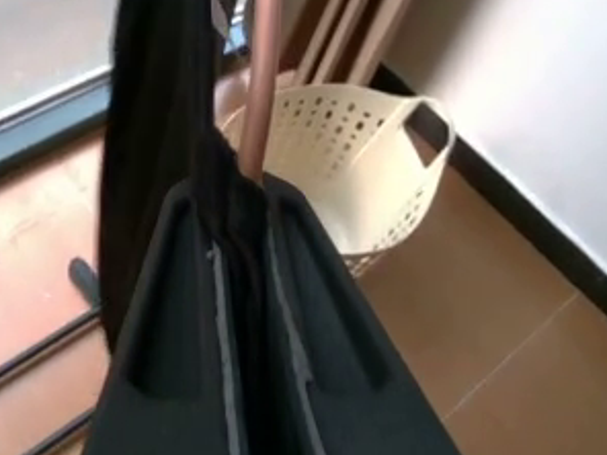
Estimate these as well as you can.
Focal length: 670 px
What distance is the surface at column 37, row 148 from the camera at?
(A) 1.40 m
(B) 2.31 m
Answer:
(A) 1.40 m
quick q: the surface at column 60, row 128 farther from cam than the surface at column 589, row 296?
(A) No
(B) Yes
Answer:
(A) No
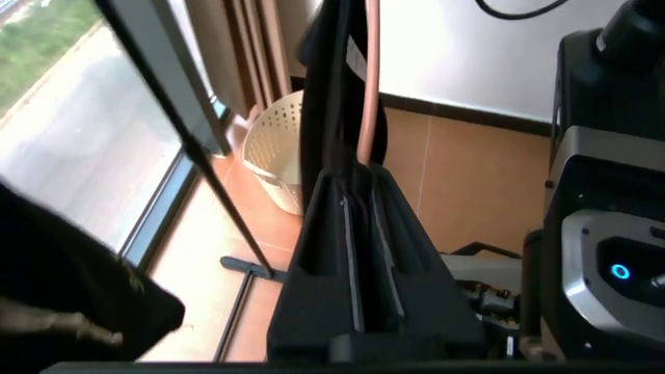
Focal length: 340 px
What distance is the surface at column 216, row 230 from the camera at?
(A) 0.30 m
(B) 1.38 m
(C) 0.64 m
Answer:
(B) 1.38 m
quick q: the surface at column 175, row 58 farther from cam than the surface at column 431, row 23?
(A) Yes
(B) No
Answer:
(B) No
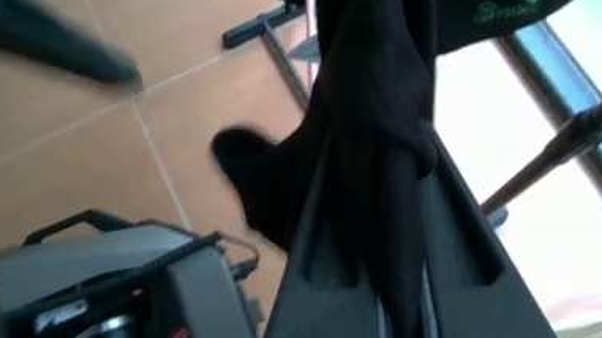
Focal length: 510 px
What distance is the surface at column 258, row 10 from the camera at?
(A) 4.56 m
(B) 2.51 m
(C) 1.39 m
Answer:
(C) 1.39 m
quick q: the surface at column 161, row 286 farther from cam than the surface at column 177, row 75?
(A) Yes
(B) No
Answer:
(B) No
